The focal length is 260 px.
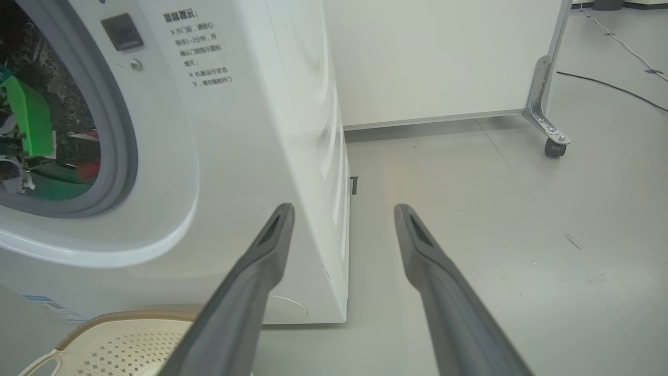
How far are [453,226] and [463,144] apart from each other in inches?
14.26

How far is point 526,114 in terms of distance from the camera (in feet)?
2.508

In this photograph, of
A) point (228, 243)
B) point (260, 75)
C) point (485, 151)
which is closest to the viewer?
point (260, 75)

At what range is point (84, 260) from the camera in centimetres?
33.8

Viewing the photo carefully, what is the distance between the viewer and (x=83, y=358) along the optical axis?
0.356 m

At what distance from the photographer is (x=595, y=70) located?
1.049 m

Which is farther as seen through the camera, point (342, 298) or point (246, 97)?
point (342, 298)

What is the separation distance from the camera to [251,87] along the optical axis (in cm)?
17.9

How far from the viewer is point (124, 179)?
0.258 meters

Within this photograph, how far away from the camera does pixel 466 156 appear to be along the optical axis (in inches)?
30.00

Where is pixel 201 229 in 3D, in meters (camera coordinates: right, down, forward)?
(-0.142, 0.027, 0.279)

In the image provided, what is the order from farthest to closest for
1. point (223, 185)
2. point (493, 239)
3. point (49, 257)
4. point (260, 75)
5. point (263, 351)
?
point (493, 239)
point (263, 351)
point (49, 257)
point (223, 185)
point (260, 75)

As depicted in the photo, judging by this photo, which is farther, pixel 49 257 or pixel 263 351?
pixel 263 351

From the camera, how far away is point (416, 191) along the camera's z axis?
2.242ft

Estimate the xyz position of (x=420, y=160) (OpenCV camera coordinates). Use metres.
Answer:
(0.269, -0.135, 0.786)

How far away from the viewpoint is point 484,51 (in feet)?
2.156

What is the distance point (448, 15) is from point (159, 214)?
0.735 metres

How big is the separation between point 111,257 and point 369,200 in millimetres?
532

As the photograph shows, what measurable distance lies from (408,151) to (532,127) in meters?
0.411

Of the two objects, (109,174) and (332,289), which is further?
(332,289)

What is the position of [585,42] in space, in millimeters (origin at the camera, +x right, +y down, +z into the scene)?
(1380, -879, 1322)

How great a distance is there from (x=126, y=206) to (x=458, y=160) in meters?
0.777

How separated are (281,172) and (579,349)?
1.642 ft
